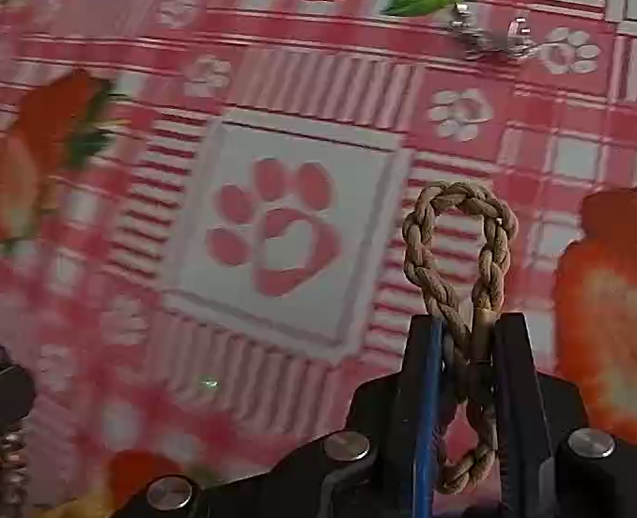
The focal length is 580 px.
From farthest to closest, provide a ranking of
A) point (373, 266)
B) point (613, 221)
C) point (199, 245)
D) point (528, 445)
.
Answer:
point (199, 245) → point (373, 266) → point (613, 221) → point (528, 445)

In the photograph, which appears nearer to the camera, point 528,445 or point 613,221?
point 528,445

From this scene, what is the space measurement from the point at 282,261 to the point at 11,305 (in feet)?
0.440

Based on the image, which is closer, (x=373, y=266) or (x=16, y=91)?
(x=373, y=266)

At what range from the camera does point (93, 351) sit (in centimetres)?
20.5

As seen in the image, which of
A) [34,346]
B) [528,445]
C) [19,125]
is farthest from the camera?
[19,125]

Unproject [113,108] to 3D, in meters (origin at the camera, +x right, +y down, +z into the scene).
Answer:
(-0.088, -0.058, 0.225)

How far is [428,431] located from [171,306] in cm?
13.1

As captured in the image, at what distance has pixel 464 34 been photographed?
0.574 ft

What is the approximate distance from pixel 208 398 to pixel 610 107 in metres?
0.156

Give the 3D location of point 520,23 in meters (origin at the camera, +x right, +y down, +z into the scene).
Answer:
(0.064, -0.077, 0.169)

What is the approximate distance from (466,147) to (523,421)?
0.349ft

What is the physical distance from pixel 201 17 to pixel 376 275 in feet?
0.429

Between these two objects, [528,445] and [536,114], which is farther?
[536,114]

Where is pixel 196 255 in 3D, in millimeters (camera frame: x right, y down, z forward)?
(-42, -1, 195)

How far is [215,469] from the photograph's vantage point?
178 mm

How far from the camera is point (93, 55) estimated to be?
239 millimetres

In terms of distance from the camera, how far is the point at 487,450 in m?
0.123

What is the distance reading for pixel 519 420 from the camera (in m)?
0.080

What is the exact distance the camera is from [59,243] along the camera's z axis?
222 millimetres

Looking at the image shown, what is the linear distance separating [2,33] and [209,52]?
0.541 feet

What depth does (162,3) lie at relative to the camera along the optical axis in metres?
0.230

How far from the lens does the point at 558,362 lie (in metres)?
0.146
